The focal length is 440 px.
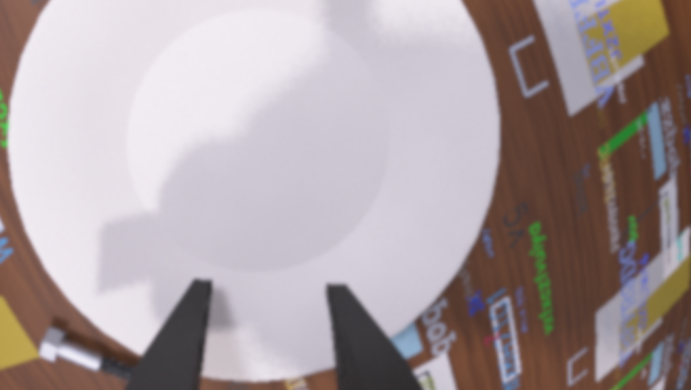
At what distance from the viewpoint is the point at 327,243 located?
0.162 m

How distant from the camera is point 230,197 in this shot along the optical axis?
0.484 ft

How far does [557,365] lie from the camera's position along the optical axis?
0.228 metres

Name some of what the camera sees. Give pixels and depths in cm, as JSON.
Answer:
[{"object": "bolt", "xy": [81, 355], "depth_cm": 14.0}, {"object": "plate", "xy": [253, 127], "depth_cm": 14.4}]

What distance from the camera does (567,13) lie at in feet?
0.581

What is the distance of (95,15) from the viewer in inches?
4.33

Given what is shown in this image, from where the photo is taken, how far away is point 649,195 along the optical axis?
0.221m

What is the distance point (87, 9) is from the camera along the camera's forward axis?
0.352 feet

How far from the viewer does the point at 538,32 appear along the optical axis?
0.174 meters
